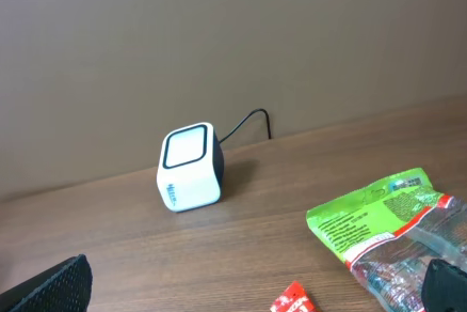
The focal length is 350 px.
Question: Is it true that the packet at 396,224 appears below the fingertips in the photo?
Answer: No.

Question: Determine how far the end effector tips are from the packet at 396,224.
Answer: It measures 10.2in.

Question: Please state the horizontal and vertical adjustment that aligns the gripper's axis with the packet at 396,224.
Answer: You'd move 5.0in to the right and 4.9in down.

